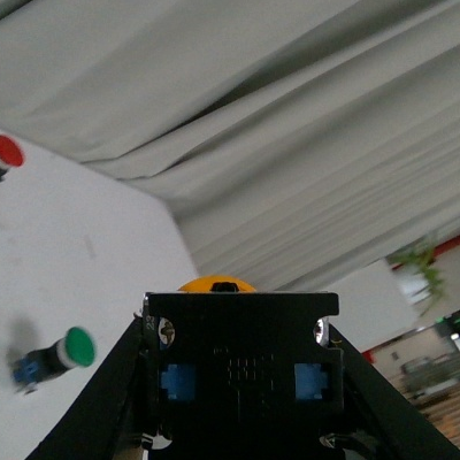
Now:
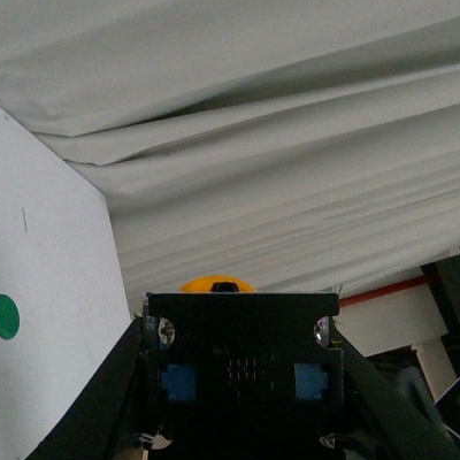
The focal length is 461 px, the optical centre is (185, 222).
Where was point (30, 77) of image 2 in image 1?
[63, 116]
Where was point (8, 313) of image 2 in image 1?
[83, 342]
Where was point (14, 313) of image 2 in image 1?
[88, 341]
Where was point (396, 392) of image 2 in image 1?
on the gripper
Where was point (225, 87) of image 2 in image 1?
[250, 72]
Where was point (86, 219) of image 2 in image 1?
[151, 229]
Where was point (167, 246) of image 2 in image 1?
[237, 236]
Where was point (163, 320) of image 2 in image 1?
on the gripper
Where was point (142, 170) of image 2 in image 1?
[192, 171]
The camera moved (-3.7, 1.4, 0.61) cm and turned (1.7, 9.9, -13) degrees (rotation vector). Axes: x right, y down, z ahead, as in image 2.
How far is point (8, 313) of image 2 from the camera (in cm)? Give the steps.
Match in image 1: (83, 342)
Lens distortion: small
Without the rotation = (83, 342) rotated by (-1.7, -9.9, 13) degrees = (-34, 327)
Parallax in x = -34 - 8 = -42 px
Pixels from centre = -34 - 185 = -219 px
Depth = (focal length * move right - pixels from centre * move ahead) / parallax = (461 * (-3.7) - (-219) * 0.61) / (-42) = (-1705.7 - (-133.59)) / (-42) = -1572.11 / (-42) = 37.4 cm
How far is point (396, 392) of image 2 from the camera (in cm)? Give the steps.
Match in image 1: it moves with the camera, so can't triangulate
Estimated depth ≈ 7.8 cm
